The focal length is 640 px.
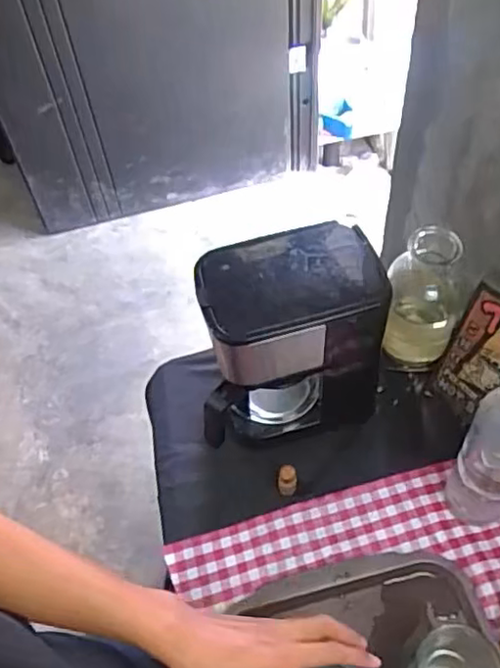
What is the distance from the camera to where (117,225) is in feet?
6.968

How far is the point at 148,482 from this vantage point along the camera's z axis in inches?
64.82

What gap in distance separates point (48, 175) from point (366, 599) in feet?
5.305

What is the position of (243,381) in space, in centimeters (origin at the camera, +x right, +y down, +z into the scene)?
(-0.6, 5.2, 69.1)

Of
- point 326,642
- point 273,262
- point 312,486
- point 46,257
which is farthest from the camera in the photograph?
point 46,257

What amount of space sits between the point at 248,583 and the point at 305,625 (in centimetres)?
22.3

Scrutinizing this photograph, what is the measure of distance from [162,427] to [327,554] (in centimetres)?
27.9

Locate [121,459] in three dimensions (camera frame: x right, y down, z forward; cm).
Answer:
(-32.9, 32.7, 166.8)

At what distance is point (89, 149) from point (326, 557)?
148.1 centimetres

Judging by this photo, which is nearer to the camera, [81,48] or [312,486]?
[312,486]

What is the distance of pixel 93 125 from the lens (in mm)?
1809

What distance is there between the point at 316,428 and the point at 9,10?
1222mm

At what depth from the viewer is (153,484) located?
163.5 centimetres

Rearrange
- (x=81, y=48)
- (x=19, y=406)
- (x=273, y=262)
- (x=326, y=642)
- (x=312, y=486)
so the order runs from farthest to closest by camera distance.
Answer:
(x=19, y=406) > (x=81, y=48) > (x=312, y=486) > (x=273, y=262) > (x=326, y=642)

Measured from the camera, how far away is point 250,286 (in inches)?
26.22

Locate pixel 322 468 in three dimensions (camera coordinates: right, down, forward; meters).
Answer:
(0.099, 0.182, 0.851)

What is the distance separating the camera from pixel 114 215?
2.126 meters

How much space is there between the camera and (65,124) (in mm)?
1775

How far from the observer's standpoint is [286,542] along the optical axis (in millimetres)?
762

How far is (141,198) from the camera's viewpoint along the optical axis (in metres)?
2.122

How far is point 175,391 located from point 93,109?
113.8 cm

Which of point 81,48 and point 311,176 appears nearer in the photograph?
point 81,48

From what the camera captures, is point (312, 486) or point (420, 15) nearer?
point (312, 486)
